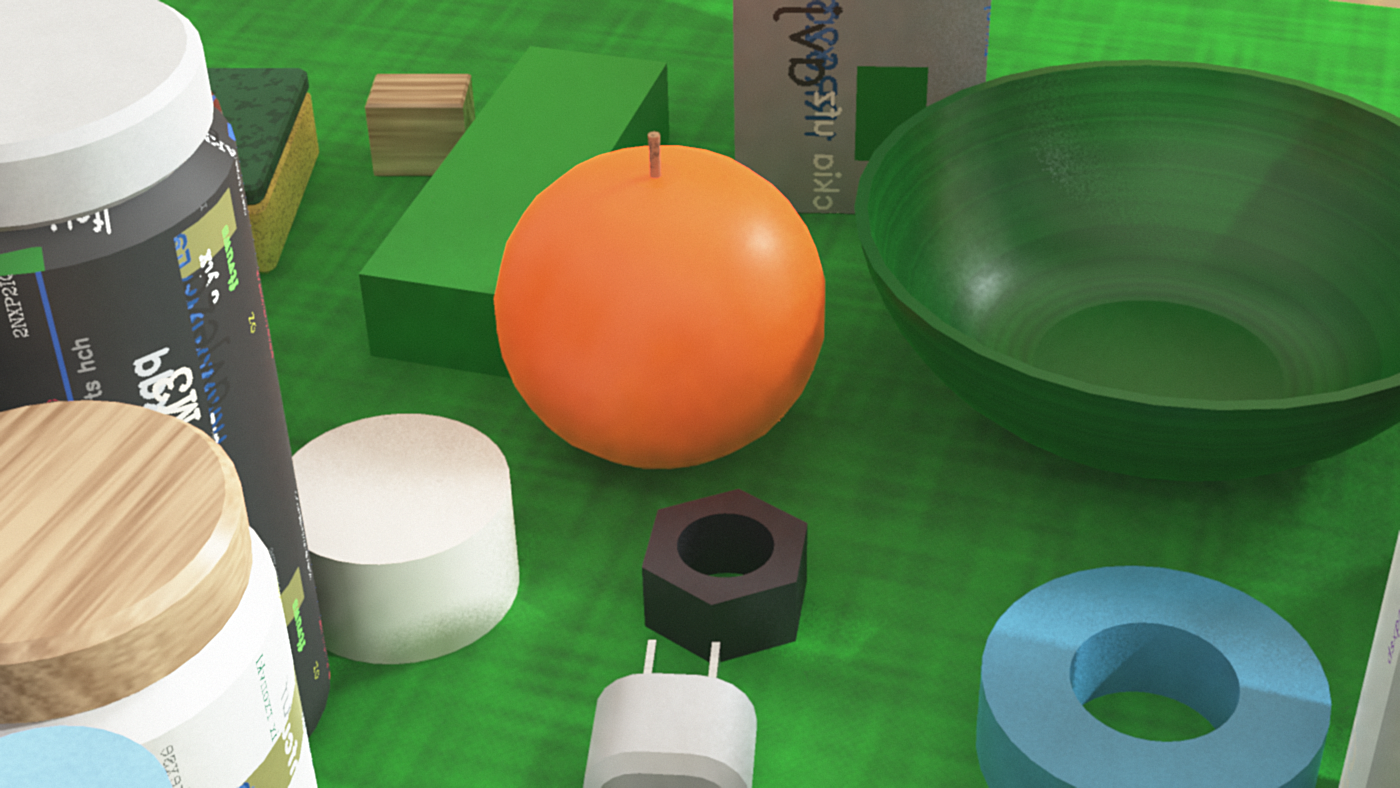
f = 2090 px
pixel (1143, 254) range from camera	53.4 centimetres
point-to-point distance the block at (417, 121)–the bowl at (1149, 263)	20.3 centimetres
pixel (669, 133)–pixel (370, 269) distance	12.7 centimetres
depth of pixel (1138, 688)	42.1 centimetres
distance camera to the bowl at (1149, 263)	53.3 centimetres
